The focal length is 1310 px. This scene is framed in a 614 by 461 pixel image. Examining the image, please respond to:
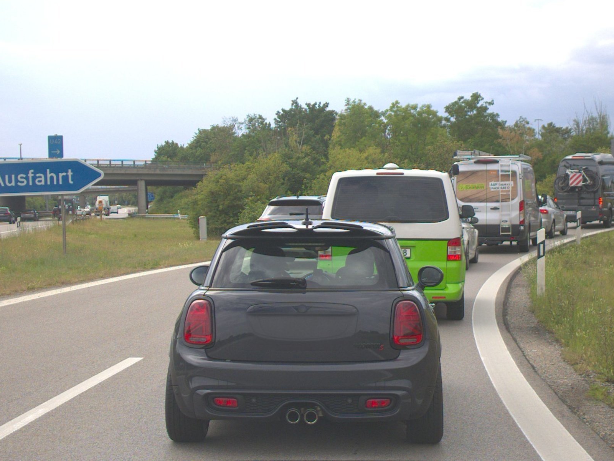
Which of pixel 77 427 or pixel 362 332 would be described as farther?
pixel 77 427

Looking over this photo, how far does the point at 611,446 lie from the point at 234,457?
2.41m

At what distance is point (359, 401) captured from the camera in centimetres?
776

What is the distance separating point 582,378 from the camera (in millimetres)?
11998

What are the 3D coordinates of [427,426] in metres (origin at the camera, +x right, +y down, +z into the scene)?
(0.72, 1.17, 7.92)

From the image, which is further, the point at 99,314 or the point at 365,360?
the point at 99,314

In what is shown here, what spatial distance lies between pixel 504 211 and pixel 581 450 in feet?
86.1

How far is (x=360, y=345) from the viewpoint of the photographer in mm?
7829

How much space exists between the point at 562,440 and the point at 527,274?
18.6 m

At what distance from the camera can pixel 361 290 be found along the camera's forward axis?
7901 millimetres

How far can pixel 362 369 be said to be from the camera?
314 inches

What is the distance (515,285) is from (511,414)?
1354 cm

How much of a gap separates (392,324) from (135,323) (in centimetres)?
907

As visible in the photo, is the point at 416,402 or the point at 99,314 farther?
the point at 99,314

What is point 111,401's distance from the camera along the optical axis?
10185 mm

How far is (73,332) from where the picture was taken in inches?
604

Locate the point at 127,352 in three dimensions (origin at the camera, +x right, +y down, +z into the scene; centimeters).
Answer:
(-183, 123, 1344)

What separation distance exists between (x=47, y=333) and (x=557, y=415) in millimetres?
7527

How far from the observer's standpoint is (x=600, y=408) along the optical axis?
10384 mm

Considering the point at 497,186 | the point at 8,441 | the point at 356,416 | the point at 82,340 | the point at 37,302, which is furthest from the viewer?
the point at 497,186

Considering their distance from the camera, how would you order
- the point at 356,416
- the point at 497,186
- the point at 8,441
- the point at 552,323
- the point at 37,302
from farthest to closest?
the point at 497,186 → the point at 37,302 → the point at 552,323 → the point at 8,441 → the point at 356,416

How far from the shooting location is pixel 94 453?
8.14m

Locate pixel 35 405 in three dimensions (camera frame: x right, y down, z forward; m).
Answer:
(-2.09, 1.33, 10.15)
